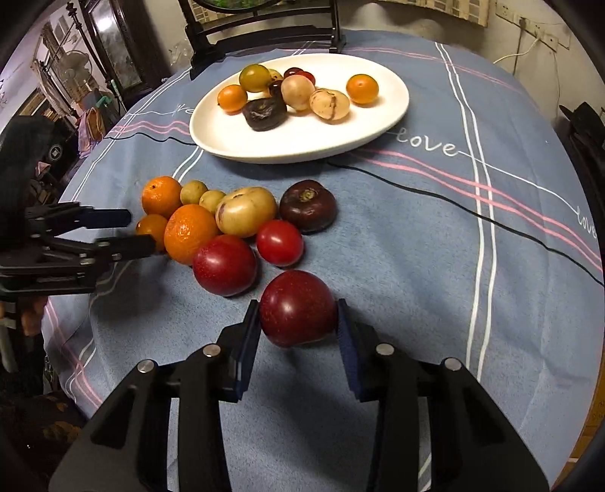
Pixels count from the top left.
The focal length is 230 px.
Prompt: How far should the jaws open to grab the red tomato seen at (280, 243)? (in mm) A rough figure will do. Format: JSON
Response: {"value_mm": 32}

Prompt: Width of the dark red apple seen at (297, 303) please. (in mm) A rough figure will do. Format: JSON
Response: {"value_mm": 36}

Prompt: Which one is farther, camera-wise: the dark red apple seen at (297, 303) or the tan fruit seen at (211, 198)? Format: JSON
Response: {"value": "tan fruit"}

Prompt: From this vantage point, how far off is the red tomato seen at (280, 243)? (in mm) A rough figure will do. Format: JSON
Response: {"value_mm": 144}

